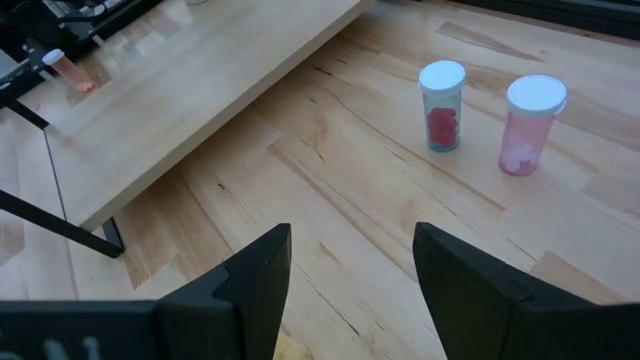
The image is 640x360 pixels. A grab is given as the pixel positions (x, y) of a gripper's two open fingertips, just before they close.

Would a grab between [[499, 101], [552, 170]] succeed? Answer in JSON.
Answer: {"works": true}

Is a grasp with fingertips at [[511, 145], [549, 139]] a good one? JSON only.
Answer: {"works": false, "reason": "too_narrow"}

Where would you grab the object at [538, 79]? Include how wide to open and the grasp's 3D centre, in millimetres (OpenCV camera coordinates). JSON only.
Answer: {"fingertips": [[481, 125], [575, 139]], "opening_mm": 50, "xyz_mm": [120, -29, 194]}

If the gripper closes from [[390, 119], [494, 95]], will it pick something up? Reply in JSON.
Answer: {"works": true}

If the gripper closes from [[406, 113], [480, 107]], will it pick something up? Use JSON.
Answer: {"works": true}

